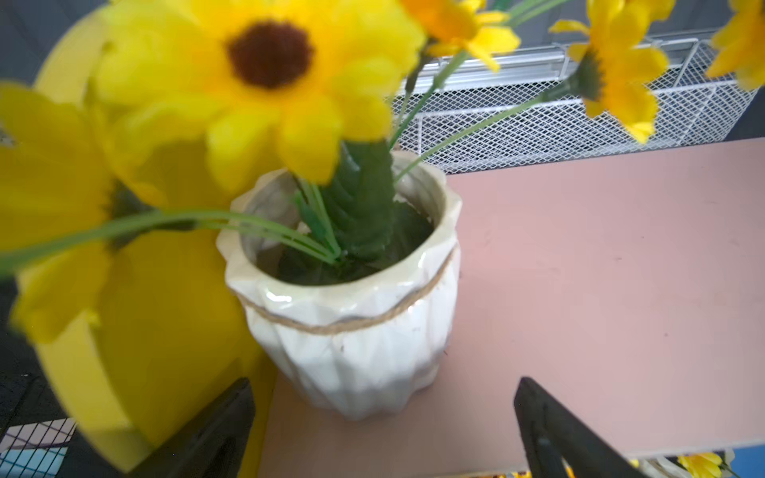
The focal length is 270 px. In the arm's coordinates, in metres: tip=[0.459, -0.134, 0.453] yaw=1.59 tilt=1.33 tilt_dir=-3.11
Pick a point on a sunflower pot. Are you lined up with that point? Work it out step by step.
Sunflower pot: pixel (356, 351)
Where the gripper would land if lowered straight down: (382, 390)
Offset right in the image ≈ -0.006 m
Offset up in the image ≈ 0.001 m
Image right, in the arm's axes = (cos(yaw), sin(yaw)) = (cos(1.59), sin(1.59)) = (-0.019, 1.000)
Image up, in the arm's axes = (-sin(yaw), cos(yaw)) = (-1.000, -0.019)
Move = offset right * image right + offset up * image up = -0.006 * (-0.019, 1.000) + 0.001 * (-1.000, -0.019) = (-0.001, -0.006) m
Target = tip + move = (0.459, -0.134) + (-0.001, -0.006) = (0.458, -0.140) m
Distance to move = sqrt((-0.001)^2 + (-0.006)^2) = 0.006 m
Lined up (within 0.02 m)? 0.006 < 0.02, so yes
